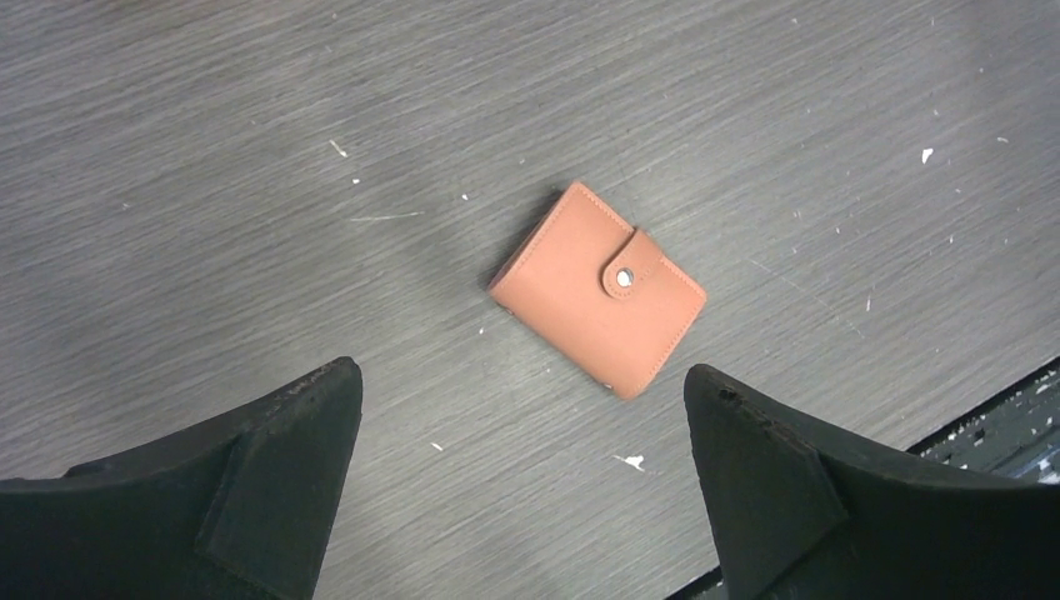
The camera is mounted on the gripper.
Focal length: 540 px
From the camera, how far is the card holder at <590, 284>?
0.286 m.
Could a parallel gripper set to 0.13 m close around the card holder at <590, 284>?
Yep.
